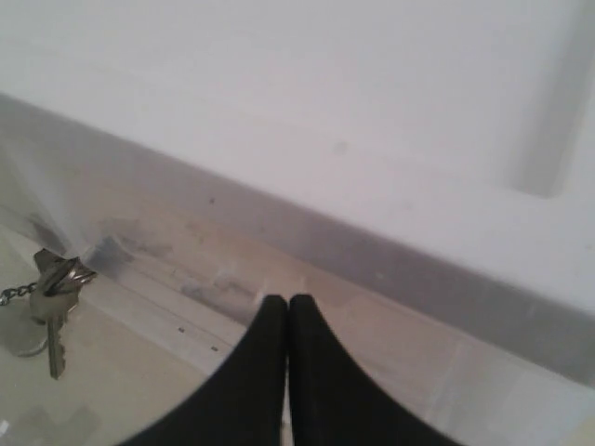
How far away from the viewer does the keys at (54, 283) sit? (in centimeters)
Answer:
35.9 centimeters
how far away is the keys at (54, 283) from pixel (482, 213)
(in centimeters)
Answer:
36.2 centimeters
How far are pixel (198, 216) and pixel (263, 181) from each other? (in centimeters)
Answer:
2.7 centimeters
